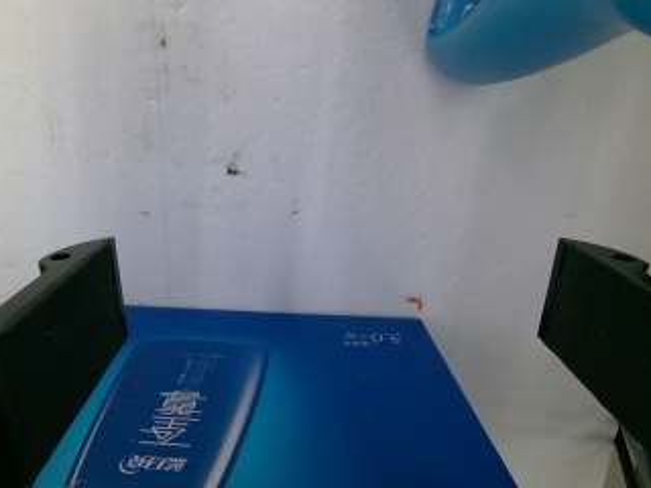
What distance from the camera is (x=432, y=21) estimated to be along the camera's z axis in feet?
0.75

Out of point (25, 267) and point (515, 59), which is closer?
point (515, 59)

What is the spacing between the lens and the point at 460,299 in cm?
27.9

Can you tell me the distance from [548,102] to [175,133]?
0.677ft

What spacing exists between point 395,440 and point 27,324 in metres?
0.14

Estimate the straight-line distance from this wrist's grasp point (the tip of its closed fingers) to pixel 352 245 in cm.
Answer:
15.2

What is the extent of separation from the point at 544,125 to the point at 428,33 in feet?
0.27

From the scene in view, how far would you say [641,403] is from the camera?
7.7cm

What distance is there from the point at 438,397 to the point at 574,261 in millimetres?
125

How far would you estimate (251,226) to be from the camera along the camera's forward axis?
0.26 metres

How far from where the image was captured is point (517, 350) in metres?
0.29

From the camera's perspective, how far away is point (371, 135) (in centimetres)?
24.9

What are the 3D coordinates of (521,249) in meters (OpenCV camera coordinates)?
(0.117, 0.003, 0.273)

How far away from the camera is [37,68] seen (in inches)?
8.93

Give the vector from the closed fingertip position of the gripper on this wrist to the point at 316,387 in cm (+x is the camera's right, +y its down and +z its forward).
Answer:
(-0.5, 5.6, 8.3)

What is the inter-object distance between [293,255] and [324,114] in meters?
0.08

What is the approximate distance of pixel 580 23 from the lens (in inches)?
4.98

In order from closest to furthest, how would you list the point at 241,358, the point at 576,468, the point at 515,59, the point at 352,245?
the point at 515,59
the point at 241,358
the point at 352,245
the point at 576,468

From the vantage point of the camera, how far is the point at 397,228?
0.866ft

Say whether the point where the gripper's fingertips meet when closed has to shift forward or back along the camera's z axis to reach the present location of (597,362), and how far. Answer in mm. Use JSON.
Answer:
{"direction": "back", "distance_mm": 27}

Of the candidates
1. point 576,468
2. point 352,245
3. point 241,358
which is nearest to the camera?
point 241,358

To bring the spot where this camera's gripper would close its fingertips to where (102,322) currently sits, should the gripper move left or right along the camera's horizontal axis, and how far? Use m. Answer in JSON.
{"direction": "left", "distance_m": 0.048}

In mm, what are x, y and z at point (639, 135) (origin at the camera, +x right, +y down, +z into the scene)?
(176, -61, 260)

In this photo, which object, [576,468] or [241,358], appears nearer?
[241,358]

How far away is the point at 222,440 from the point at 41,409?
0.10 meters

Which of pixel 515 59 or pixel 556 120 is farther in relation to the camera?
pixel 556 120

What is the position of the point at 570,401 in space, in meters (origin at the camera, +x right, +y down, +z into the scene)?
(0.162, 0.104, 0.303)
